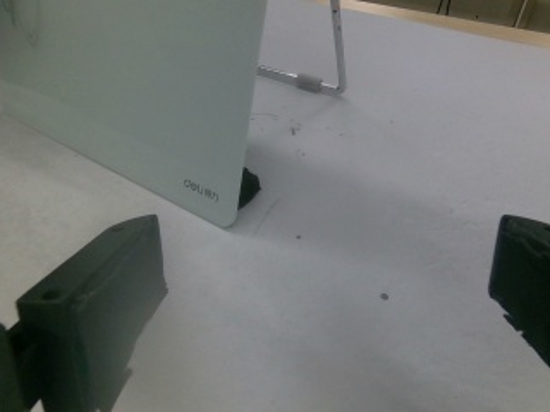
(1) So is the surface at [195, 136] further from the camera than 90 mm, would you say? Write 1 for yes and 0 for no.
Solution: 1
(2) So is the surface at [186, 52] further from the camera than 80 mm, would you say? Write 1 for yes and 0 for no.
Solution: 1
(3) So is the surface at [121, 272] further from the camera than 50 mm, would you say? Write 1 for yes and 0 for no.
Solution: 1
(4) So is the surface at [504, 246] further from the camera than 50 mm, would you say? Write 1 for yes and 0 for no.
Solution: 1
